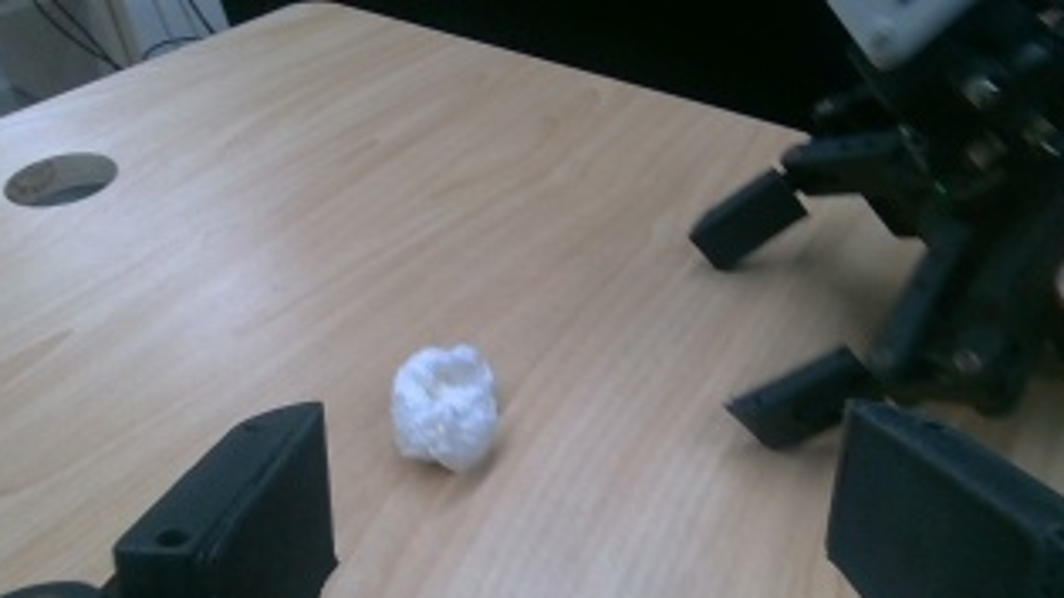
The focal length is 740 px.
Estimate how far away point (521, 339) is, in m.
0.269
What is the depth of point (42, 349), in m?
0.267
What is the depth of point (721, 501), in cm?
22.0
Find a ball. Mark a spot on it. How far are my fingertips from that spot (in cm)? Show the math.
Where the fingertips would meet: at (569, 454), depth: about 11.4 cm
Ball: at (447, 407), depth: about 21.3 cm
Ahead = object depth - fingertip depth = 21.3 - 11.4 = 9.9 cm
Right of the fingertips: about -2.7 cm
Down from the fingertips: about -0.7 cm
Distance = sqrt(ahead^2 + right^2 + down^2) = sqrt(9.9^2 + (-2.7)^2 + (-0.7)^2) = 10.3 cm
